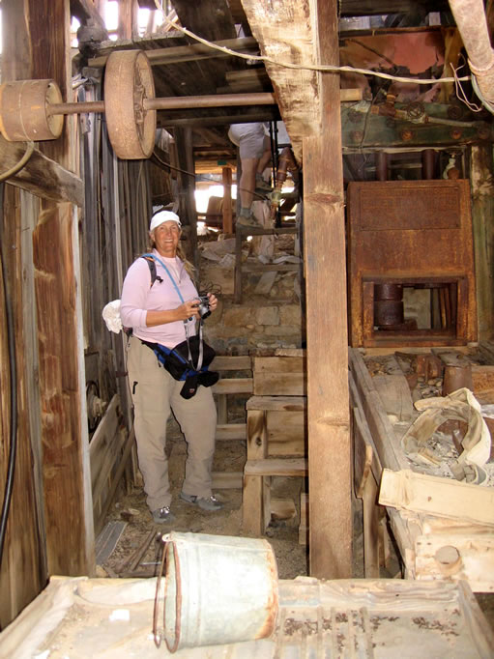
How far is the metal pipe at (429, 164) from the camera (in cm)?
442.6
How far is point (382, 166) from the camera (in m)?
4.484
